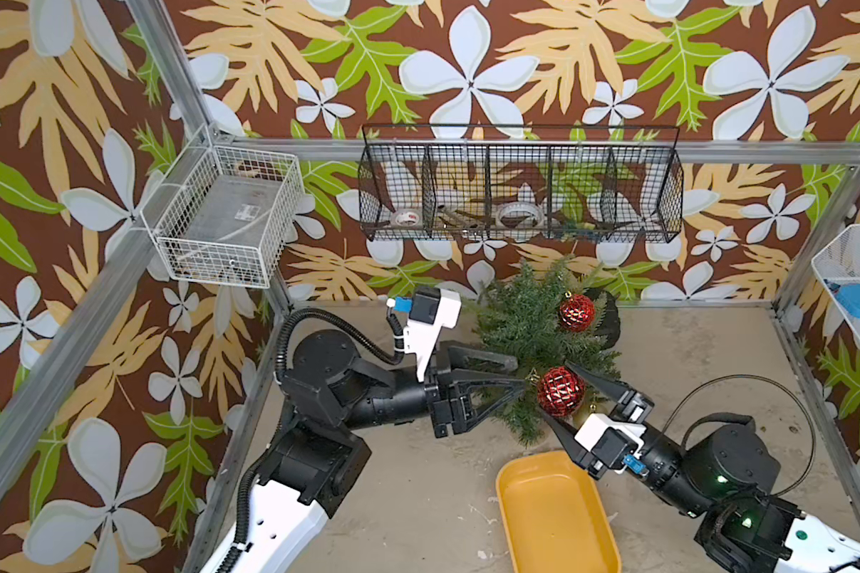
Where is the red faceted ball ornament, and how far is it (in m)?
(576, 313), 0.725 m
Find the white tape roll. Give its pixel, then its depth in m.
(515, 212), 1.007 m
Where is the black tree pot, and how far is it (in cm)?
(610, 323), 111.5 cm
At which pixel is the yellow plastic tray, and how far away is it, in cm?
(542, 498), 91.6 cm
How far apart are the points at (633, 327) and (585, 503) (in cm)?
45.8
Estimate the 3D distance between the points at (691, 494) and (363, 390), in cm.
34.4
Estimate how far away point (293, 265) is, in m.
1.180
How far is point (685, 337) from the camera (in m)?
1.174
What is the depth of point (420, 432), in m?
1.015
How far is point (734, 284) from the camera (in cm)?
123.7
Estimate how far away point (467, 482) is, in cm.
95.2
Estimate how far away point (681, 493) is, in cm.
53.2
